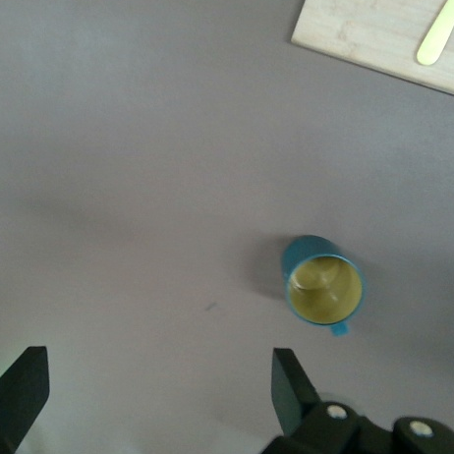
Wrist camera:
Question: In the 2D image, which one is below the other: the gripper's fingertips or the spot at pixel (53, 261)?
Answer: the gripper's fingertips

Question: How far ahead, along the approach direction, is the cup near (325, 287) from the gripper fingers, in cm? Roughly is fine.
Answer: 32 centimeters

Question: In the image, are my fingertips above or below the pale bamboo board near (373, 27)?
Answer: below

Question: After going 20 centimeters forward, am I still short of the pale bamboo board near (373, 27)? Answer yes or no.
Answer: yes

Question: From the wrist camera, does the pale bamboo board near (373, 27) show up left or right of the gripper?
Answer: right

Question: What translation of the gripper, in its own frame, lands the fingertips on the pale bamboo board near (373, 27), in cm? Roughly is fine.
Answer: right: 22 centimeters / up: 26 centimeters / forward: 27 centimeters

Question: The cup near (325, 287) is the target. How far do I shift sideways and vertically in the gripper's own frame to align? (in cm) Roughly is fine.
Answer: right: 19 centimeters / down: 4 centimeters

